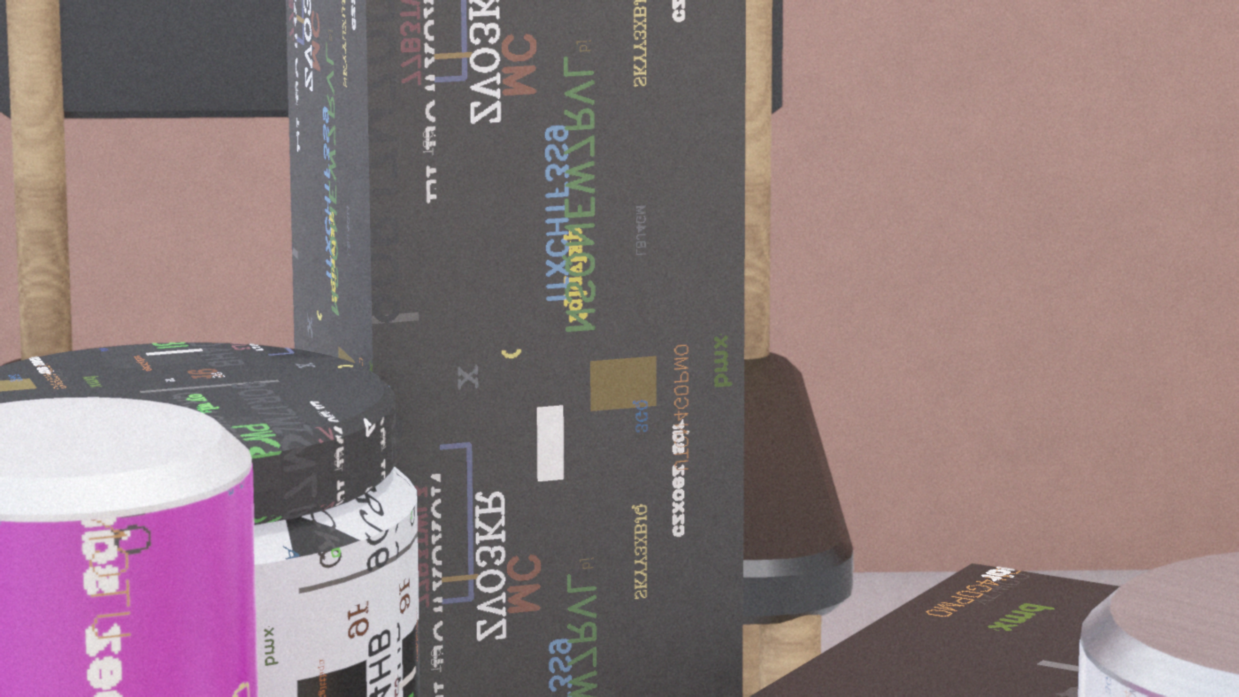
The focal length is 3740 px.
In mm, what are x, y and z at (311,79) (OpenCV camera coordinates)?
(-59, -52, 721)

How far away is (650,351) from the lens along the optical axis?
70.7cm

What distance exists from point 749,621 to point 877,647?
95.8 cm

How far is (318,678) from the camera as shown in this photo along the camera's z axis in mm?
640

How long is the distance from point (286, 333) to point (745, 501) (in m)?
1.453

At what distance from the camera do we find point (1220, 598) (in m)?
0.537

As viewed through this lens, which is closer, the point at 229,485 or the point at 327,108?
the point at 229,485

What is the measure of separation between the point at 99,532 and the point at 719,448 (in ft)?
0.736

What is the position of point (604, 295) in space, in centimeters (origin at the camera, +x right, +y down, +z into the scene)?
(-0.3, -1.0, 70.2)

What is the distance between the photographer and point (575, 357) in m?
0.703

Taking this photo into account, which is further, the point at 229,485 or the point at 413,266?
the point at 413,266

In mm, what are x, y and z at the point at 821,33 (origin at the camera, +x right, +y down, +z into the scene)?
(168, -263, 3116)

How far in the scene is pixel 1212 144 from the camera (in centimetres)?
314.6

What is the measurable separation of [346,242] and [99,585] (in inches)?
7.85

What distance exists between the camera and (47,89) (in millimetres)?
1992

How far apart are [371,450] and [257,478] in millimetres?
26

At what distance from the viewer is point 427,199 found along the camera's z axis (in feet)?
2.253

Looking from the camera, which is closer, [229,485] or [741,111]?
[229,485]

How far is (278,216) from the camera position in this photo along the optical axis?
3142 millimetres

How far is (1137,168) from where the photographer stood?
10.332 ft

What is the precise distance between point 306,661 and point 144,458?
12.4 centimetres
